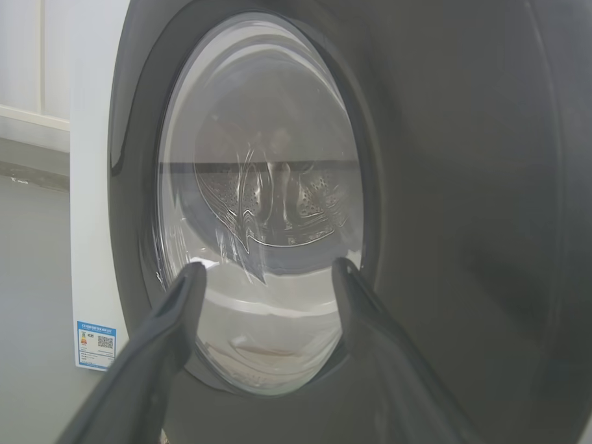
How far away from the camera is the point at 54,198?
108.3cm

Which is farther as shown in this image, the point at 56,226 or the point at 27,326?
the point at 56,226

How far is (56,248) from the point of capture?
865mm

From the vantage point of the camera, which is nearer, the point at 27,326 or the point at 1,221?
the point at 27,326

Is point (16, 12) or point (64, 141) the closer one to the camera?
point (16, 12)

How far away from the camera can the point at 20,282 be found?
0.718 metres

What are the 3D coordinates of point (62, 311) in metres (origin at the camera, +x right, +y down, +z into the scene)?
(-0.517, 0.199, 0.683)

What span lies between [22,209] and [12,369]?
658 mm

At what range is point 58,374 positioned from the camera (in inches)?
21.89

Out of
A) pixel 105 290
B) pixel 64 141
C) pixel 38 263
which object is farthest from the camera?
pixel 64 141

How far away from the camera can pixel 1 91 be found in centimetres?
104.8

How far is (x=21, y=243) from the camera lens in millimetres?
839

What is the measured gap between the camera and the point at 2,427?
45.3cm

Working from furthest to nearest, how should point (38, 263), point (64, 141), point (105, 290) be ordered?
1. point (64, 141)
2. point (38, 263)
3. point (105, 290)

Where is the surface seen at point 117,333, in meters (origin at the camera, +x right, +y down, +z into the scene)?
(-0.301, 0.189, 0.531)

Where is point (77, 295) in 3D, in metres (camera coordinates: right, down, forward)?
(-0.348, 0.118, 0.494)

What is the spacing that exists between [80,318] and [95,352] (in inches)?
3.06

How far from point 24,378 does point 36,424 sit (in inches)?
3.88

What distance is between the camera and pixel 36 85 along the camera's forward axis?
1051 mm

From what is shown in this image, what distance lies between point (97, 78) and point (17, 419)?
535 mm

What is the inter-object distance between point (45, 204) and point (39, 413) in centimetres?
79.8

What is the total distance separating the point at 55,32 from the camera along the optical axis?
977 mm

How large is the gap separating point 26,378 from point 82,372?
89 mm
